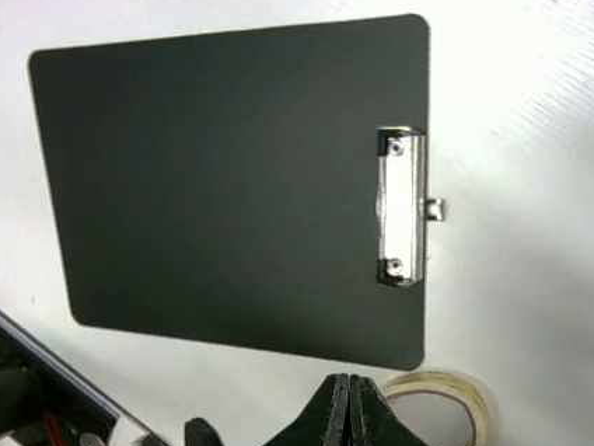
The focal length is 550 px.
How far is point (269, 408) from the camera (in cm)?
42.6
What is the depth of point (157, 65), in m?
0.374
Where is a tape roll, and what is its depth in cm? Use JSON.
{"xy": [444, 383], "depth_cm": 35.3}
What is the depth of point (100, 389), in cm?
49.3
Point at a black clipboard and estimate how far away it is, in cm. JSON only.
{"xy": [210, 161], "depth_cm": 38.1}
